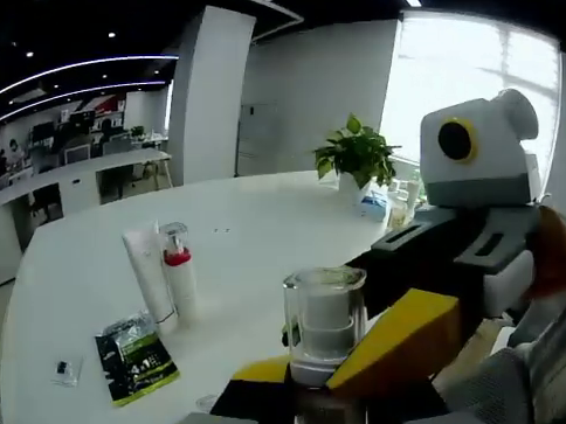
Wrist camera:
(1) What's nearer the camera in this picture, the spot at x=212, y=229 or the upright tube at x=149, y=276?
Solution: upright tube at x=149, y=276
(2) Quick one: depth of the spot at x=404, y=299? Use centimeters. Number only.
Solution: 7.5
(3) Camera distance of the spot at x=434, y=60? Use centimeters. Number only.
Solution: 176.6
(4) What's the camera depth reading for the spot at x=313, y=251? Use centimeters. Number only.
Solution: 62.4
